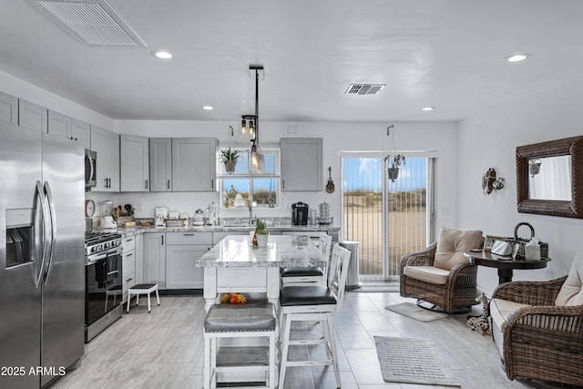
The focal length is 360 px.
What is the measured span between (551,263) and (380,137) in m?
2.94

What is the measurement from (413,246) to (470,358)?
2880 mm

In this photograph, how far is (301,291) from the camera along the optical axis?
2.68m

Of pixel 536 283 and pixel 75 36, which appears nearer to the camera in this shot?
pixel 75 36

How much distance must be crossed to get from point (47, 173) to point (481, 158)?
16.8 ft

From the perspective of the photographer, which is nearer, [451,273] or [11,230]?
[11,230]

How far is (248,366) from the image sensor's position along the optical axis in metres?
2.49

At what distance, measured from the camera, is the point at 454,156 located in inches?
231

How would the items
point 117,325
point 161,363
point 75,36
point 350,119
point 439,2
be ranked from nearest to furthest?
point 439,2 < point 75,36 < point 161,363 < point 117,325 < point 350,119

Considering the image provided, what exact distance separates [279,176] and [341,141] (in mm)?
1144

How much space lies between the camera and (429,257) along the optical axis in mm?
4797

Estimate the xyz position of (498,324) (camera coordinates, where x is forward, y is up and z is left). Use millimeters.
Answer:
(2939, -1059, -1685)

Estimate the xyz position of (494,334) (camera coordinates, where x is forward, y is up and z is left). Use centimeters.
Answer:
(328, -127, -184)

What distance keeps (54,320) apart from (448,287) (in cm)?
385

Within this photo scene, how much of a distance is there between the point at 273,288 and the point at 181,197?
3554mm

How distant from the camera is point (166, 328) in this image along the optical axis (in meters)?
3.87

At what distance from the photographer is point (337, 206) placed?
5824 millimetres

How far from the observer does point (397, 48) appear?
9.45 ft

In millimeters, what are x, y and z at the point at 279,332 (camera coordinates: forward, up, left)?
(2836, -1079, 96)

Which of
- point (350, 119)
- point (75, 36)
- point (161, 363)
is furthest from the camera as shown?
point (350, 119)

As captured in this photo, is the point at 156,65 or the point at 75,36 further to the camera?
the point at 156,65

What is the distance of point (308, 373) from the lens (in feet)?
9.43

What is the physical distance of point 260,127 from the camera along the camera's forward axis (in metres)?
5.78
